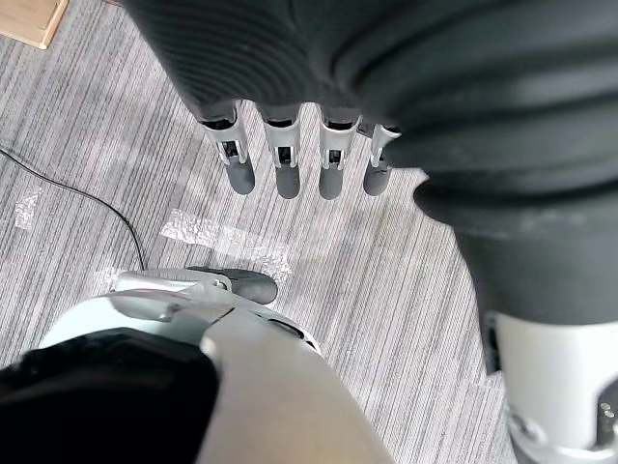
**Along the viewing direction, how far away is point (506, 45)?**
Looking through the camera, point (506, 45) is about 1.5 in away.

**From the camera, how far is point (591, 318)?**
In this image, the depth of point (591, 318) is roughly 1.7 in.

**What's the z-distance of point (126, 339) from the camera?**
From the lens, point (126, 339) is about 4.7 in away.

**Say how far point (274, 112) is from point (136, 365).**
The 3D distance between point (274, 112) and point (136, 365) comes to 4.3 in.

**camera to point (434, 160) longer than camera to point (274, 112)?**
nope

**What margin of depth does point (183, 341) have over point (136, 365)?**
Relative to the camera, point (183, 341) is deeper than point (136, 365) by 0.8 in.

